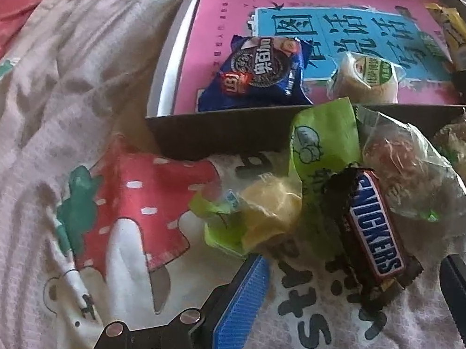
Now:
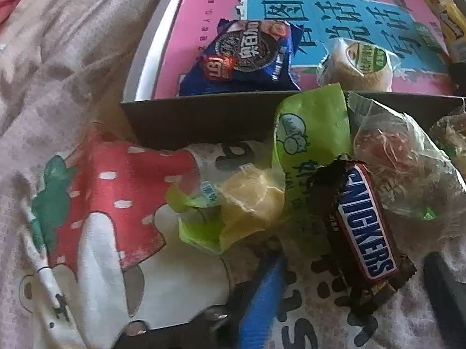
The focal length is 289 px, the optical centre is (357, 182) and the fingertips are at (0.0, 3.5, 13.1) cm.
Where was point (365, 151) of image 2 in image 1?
[374, 159]
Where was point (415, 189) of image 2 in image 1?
[419, 193]
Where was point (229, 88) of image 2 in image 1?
[246, 103]
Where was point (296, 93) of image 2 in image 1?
[308, 106]
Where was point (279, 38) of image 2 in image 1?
[291, 54]
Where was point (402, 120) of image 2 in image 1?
[406, 129]
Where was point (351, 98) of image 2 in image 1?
[359, 110]
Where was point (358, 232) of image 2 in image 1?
[368, 233]
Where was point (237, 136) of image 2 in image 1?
[255, 147]
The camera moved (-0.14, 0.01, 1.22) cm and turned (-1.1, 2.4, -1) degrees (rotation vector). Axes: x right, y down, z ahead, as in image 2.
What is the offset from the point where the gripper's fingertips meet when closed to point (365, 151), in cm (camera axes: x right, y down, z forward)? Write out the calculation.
In image 1: (374, 159)
Lens distortion: small
With the camera's turn undone = (374, 159) rotated by (1.1, -2.4, 1) degrees = (362, 154)
Parallax in x = 362 - 365 = -3 px, too small to triangulate
Estimated depth: about 13.1 cm
Right of the camera = (x - centre x) * depth / focal length = (365 - 357) * 13.1 / 289 = 0.4 cm
Down from the camera = (y - centre y) * depth / focal length = (151 - 182) * 13.1 / 289 = -1.4 cm
From the fingertips = (right, down, depth) - fingertips = (0.4, -1.4, 13.1) - (0.0, 3.5, 13.1) = (0.4, -4.9, 0.0) cm
Between the fingers? no
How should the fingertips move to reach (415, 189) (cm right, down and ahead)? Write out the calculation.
In image 1: (419, 193)
Lens distortion: small
With the camera's turn undone = (419, 193) rotated by (1.1, -2.4, 1) degrees = (406, 188)
Parallax in x = 406 - 415 = -9 px, too small to triangulate
Estimated depth: about 12.7 cm
Right of the camera = (x - centre x) * depth / focal length = (415 - 357) * 12.7 / 289 = 2.5 cm
Down from the camera = (y - centre y) * depth / focal length = (189 - 182) * 12.7 / 289 = 0.3 cm
From the fingertips = (right, down, depth) - fingertips = (2.5, 0.3, 12.7) - (0.0, 3.5, 13.1) = (2.5, -3.2, -0.4) cm
Between the fingers? no
